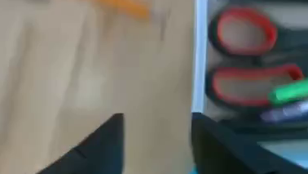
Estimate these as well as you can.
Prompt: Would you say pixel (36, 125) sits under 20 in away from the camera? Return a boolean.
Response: true

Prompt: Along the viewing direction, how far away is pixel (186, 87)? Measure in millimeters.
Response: 195 mm

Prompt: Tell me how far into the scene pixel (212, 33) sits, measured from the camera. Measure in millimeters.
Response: 189 mm

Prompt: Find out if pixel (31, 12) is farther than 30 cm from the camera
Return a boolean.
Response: false

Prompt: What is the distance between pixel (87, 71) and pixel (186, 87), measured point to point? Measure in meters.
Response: 0.073 m

